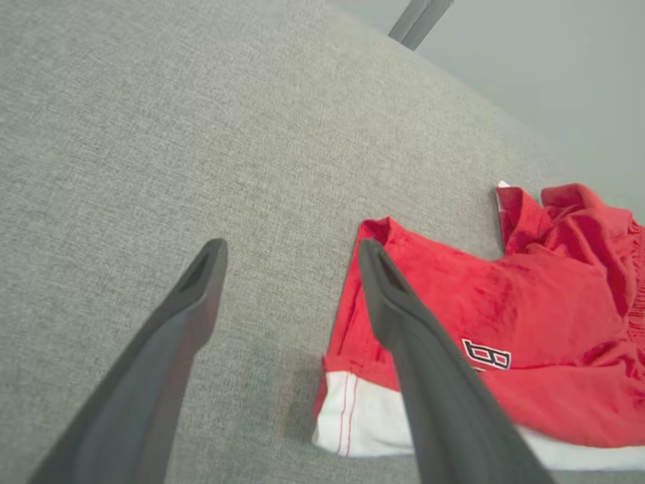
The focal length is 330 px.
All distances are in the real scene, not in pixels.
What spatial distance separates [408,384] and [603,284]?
21.9 cm

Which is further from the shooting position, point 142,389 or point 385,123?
point 385,123

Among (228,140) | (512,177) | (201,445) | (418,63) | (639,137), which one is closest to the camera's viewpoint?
(201,445)

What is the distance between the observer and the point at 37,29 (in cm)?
15.9

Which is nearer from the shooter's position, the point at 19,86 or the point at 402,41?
the point at 19,86

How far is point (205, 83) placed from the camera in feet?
0.647

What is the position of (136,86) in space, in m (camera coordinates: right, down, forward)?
(-0.108, -0.091, 0.173)

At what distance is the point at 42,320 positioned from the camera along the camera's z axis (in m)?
0.118

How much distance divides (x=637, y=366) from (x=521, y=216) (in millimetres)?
144

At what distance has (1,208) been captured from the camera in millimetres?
122

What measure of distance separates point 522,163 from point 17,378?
42.7cm

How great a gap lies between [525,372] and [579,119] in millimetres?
819

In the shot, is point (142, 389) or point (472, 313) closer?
point (142, 389)

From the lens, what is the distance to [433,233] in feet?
0.781

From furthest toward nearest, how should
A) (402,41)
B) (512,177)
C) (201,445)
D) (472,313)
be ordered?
(402,41) > (512,177) > (472,313) > (201,445)

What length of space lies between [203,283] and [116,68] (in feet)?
0.560

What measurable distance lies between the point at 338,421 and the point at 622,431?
0.201 metres

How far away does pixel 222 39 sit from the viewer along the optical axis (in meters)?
0.221

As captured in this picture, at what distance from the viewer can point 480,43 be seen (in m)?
0.659

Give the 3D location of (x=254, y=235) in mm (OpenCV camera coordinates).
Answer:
(-37, -4, 173)

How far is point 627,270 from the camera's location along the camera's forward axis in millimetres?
246

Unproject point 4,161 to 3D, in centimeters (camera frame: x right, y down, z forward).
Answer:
(-14.6, -3.7, 12.8)

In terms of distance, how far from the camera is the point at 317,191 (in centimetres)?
20.4
